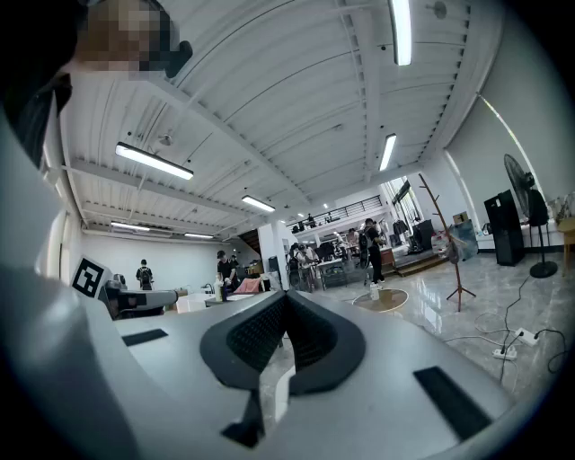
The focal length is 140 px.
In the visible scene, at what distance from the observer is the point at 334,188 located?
13.201 ft

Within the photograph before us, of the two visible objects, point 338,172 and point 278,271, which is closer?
point 338,172

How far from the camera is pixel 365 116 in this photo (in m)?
1.65

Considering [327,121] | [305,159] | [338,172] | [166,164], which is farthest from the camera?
[338,172]

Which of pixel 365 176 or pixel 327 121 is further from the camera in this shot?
pixel 365 176

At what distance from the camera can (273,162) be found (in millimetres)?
2438

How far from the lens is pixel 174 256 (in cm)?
410.5

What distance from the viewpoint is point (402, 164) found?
320.0 centimetres

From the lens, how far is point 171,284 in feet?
12.18

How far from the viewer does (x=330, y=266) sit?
390.2 centimetres

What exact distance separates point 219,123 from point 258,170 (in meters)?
1.25

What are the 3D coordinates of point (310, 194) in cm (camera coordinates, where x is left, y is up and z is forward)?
(-68.6, 95.9, 409.1)

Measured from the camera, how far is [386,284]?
8.446 ft

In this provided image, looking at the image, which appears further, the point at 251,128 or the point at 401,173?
the point at 401,173

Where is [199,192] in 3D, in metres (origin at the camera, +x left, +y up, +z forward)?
(2.024, 0.755, 2.755)

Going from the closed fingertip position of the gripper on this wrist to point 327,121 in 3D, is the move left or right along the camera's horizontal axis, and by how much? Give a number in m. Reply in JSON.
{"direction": "right", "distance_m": 0.609}

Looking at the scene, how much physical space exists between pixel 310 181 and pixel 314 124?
170.0 centimetres

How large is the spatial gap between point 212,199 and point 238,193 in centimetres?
69.6

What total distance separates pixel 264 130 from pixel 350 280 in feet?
14.10

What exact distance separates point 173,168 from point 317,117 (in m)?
2.18

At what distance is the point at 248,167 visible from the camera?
242.7 cm

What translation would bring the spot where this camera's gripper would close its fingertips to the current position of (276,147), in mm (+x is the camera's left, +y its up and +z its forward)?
(193, 1368, 2000)

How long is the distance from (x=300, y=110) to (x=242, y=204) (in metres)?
2.90

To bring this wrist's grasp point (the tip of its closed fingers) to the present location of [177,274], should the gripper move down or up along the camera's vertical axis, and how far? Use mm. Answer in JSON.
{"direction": "down", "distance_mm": 1739}

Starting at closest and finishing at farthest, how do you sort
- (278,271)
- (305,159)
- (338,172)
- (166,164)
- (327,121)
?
1. (166,164)
2. (327,121)
3. (305,159)
4. (338,172)
5. (278,271)

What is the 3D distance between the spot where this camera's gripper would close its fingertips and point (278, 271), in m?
4.83

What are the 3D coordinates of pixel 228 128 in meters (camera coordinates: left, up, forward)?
(0.789, 1.284, 1.494)
